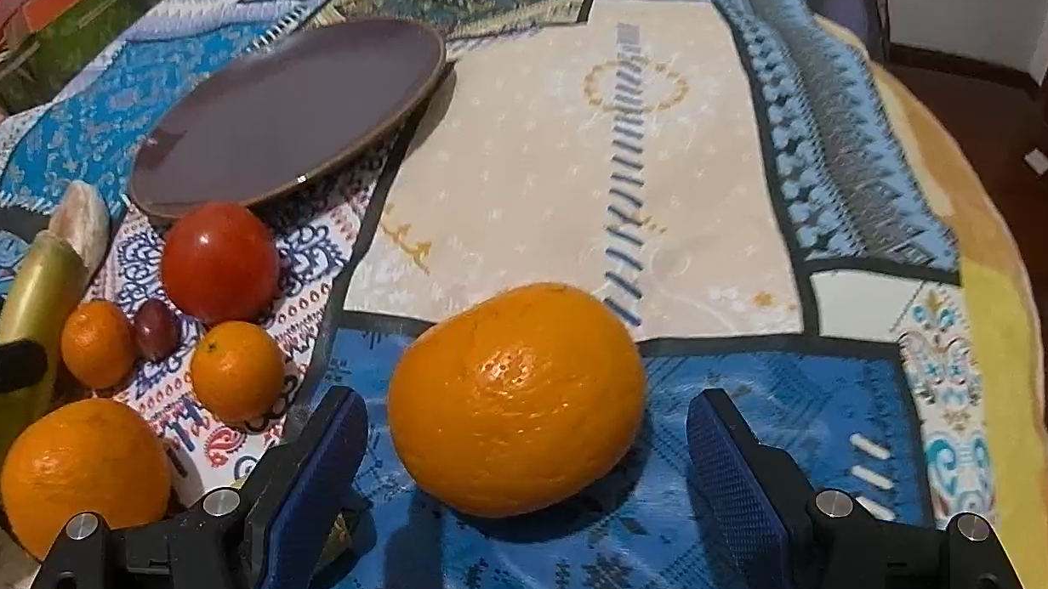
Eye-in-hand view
Using the large orange at <513, 403> as the anchor, say whether the plate at <291, 111> is right or left of it in the image.
=> Left.
Given a 7 cm finger opening, is the large orange at <513, 403> too wide? Reply YES or NO.
=> NO.
to bring the plate at <291, 111> to the large orange at <513, 403>, closer to camera or farther from camera?
=> Closer.
